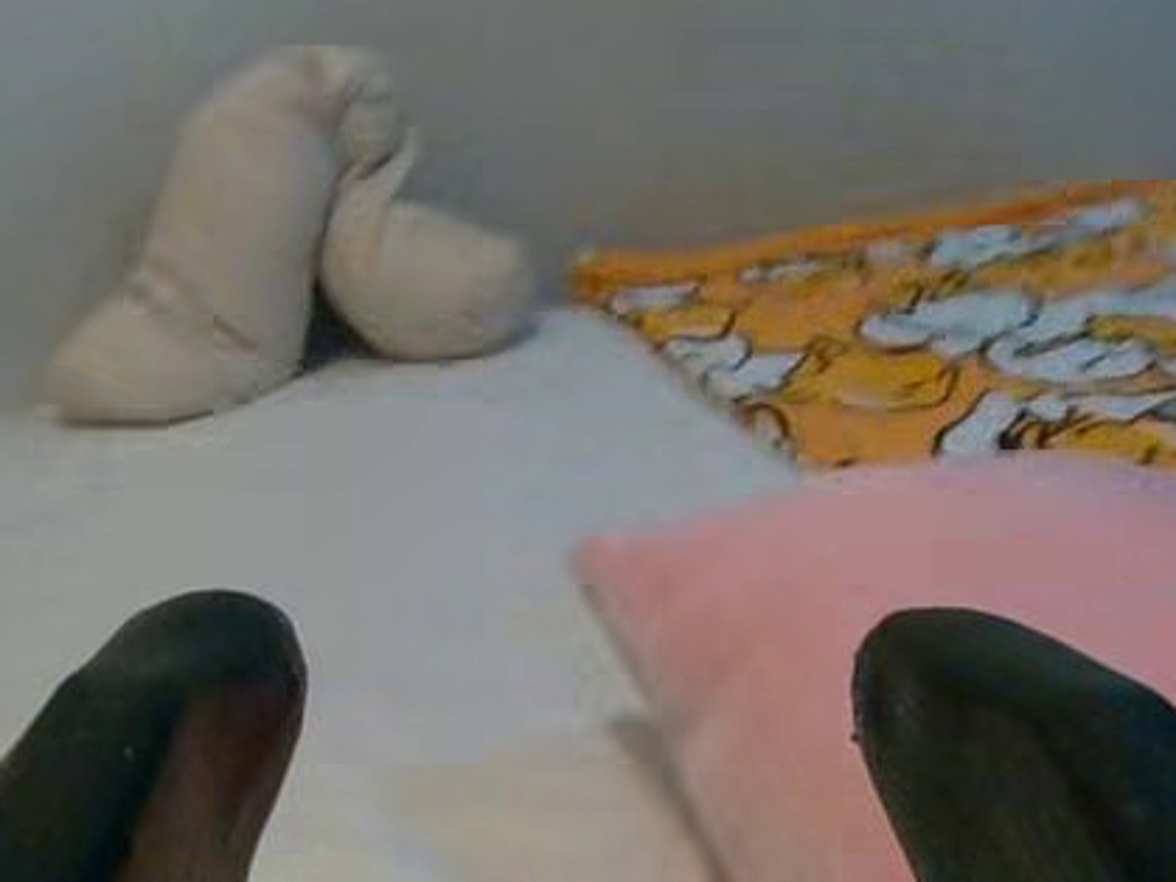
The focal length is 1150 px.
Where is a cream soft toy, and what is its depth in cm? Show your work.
Location: (259, 228)
Edge pixels: (232, 76), (297, 372)
Span in the image = sqrt((297 - 232)^2 + (372 - 76)^2) = 303 px
Real span: about 27.7 cm
Distance = focal length * real span / span in the image = 1150 * 27.7 / 303 = 105.1 cm
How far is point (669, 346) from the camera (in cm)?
98.5
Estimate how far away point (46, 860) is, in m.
0.063
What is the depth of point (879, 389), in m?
0.819
